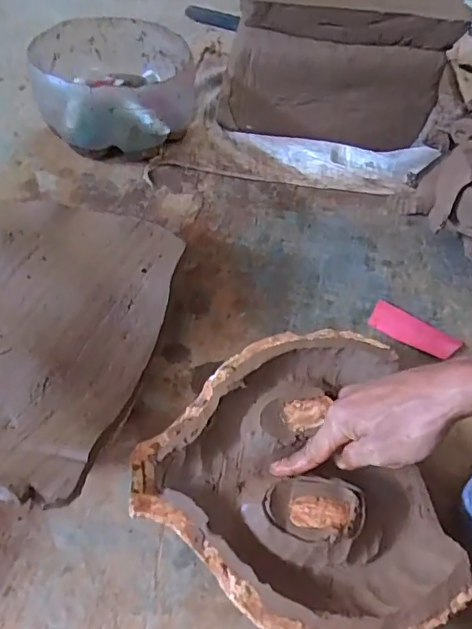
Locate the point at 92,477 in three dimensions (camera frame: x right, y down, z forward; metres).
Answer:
(-0.138, 0.157, 0.472)

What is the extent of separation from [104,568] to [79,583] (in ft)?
0.074

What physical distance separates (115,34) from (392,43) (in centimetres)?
45.1

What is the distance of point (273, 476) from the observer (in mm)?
440

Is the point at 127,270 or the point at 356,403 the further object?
the point at 127,270

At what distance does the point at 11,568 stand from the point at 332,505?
28.0 centimetres

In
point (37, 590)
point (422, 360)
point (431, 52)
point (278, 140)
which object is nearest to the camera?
point (37, 590)

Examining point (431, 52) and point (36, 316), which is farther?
point (431, 52)

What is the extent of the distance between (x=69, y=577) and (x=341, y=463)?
0.253 m

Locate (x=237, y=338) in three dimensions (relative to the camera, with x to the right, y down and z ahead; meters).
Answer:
(0.002, 0.028, 0.581)

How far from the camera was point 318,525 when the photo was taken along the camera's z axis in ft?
1.324

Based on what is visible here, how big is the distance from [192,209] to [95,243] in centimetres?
19.9

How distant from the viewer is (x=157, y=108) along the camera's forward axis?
2.297ft

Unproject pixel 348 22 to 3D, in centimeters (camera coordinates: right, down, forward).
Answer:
(15.2, -39.7, 66.6)

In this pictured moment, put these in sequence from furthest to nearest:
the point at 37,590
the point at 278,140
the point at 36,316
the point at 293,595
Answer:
the point at 278,140 → the point at 36,316 → the point at 37,590 → the point at 293,595

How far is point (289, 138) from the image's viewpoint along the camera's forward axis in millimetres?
795

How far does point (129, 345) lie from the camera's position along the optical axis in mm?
501

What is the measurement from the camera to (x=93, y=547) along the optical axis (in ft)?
1.427

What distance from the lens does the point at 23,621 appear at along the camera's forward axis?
398mm

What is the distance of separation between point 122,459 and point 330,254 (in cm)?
38.2

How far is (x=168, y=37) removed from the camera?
0.785 meters

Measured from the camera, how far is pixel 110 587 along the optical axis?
0.418 m

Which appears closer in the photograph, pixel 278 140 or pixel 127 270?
pixel 127 270
